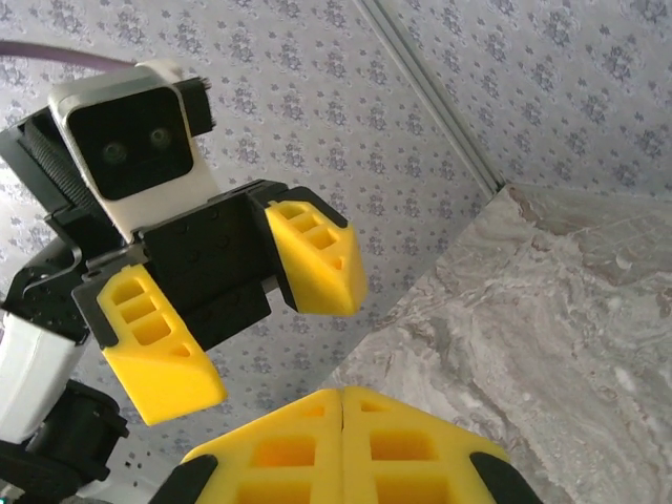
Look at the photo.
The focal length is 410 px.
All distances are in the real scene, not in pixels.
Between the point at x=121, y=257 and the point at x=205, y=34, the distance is 63.5 cm.
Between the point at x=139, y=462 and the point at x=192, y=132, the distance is 43.2 cm.
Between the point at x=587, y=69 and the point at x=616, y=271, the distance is 28.0 cm.
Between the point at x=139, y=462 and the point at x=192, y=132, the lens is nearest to the point at x=192, y=132.
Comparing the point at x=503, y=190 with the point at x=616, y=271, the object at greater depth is the point at x=503, y=190.
